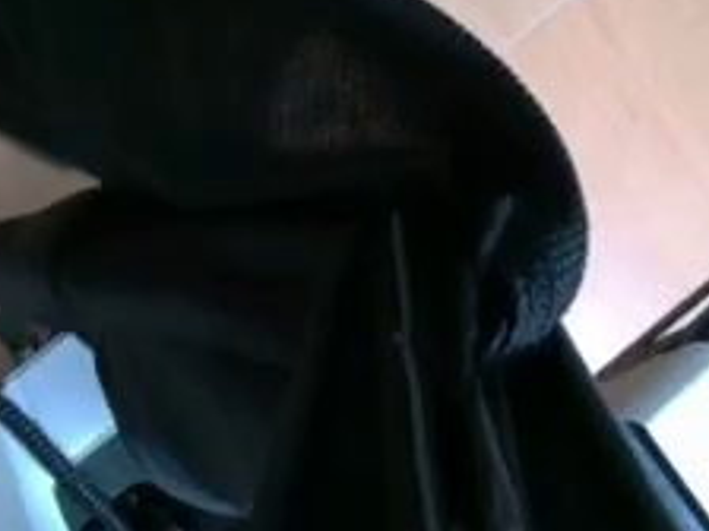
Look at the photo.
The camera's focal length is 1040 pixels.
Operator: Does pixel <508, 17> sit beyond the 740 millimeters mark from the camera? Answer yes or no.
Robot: Yes.
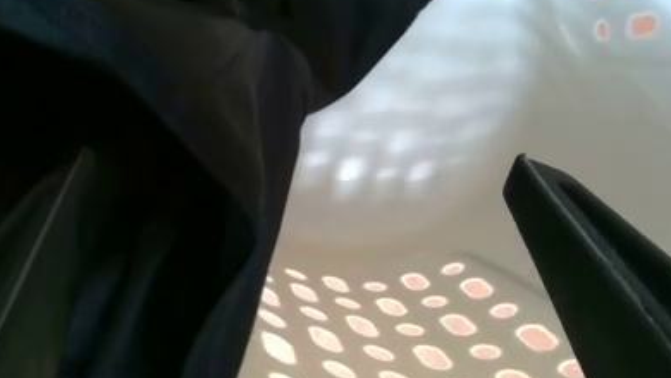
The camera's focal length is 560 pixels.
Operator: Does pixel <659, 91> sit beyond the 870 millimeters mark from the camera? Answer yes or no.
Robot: No.
